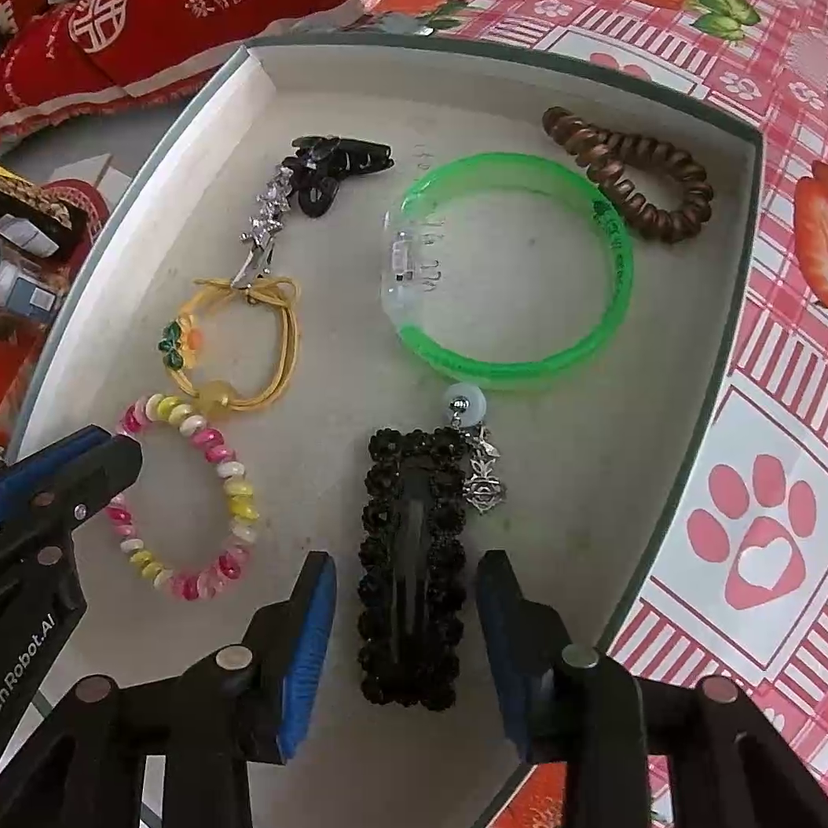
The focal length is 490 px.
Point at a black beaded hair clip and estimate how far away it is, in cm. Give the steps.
Position in the image: (414, 513)
Endpoints: (363, 567), (462, 569)
Apparent size = √((462 - 363)² + (569 - 567)²) = 99 px
Actual size ≈ 2.8 cm
Depth = focal length · actual size / apparent size = 490 · 2.8 / 99 = 13.9 cm
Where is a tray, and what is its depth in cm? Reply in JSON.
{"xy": [383, 789], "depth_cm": 12.7}
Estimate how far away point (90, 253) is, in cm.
15.2
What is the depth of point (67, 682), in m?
0.165
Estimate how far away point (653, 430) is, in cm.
12.2
